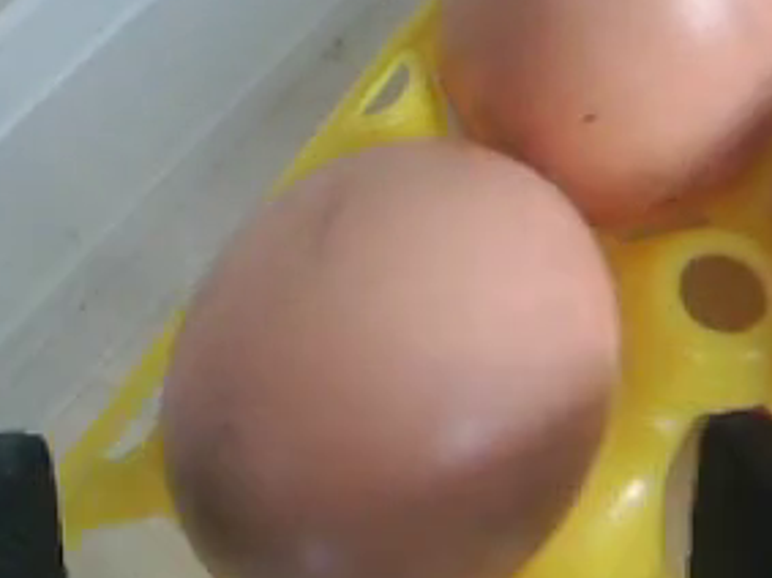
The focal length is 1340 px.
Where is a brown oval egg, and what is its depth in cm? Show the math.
Location: (388, 391)
Edges: (214, 272), (566, 507)
Size in pixels = √((566 − 214)² + (507 − 272)²) = 423 px
True size ≈ 4.0 cm
Distance = focal length × true size ÷ size in pixels = 1340 × 4.0 ÷ 423 = 12.7 cm
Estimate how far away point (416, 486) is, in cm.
11.9
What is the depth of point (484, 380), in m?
0.121
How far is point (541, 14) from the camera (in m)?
0.146
